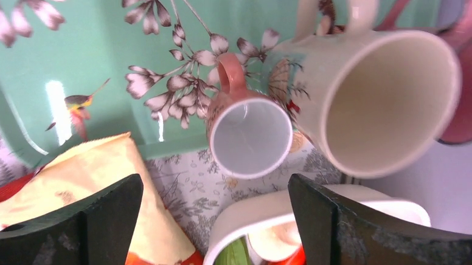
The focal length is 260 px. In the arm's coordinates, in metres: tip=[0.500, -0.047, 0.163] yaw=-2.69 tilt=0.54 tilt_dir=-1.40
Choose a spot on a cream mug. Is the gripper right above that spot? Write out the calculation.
Cream mug: at (382, 95)
Going straight down, the gripper lands at: (194, 116)
Offset right in the image ≈ 0.131 m
Offset up in the image ≈ 0.036 m
Image right, in the arm's axes = (cos(yaw), sin(yaw)) = (cos(-2.69), sin(-2.69)) = (-0.900, -0.436)
Image up, in the arm's axes = (-sin(yaw), cos(yaw)) = (0.436, -0.900)
Move = offset right × image right + offset up × image up = 0.131 × (-0.900, -0.436) + 0.036 × (0.436, -0.900) = (-0.102, -0.090) m
Goal = tip + move = (0.500, -0.047) + (-0.102, -0.090) = (0.398, -0.137) m
Distance to move = √((-0.102)² + (-0.090)²) = 0.136 m
Lined up (within 0.02 m)? 0.136 ≥ 0.02, so no
